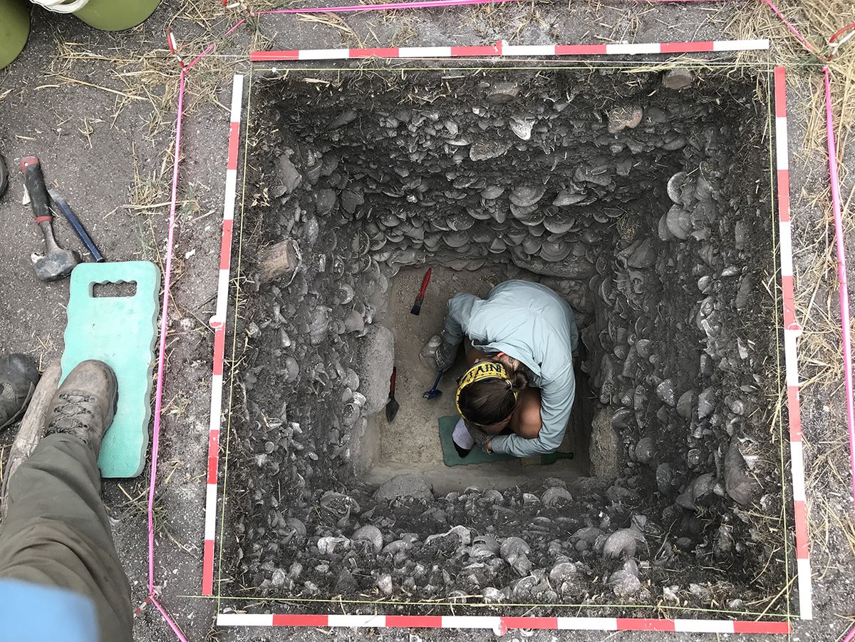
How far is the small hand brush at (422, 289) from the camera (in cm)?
379.9
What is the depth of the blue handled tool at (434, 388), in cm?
377.9
